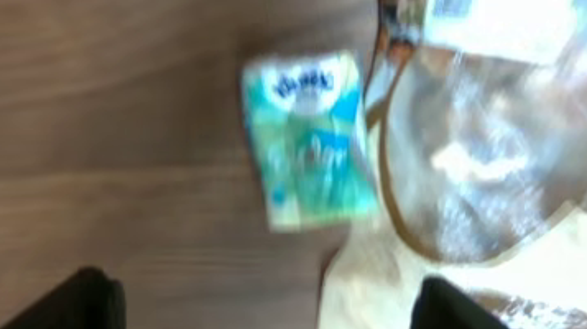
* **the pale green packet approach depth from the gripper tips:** 5.2 inches
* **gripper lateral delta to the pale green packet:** 0.7 inches to the right
